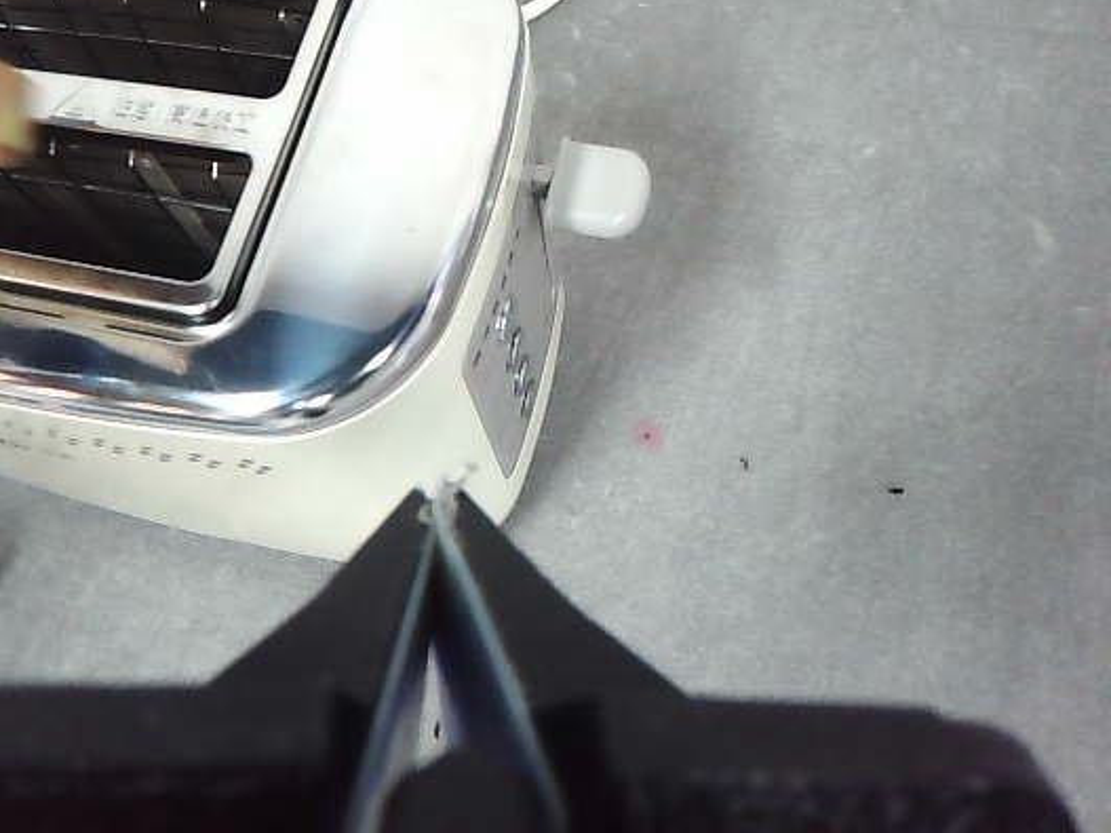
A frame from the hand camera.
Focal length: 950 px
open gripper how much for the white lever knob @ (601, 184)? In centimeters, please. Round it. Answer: approx. 3 centimetres
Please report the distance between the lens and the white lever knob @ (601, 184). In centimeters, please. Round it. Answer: approx. 27 centimetres
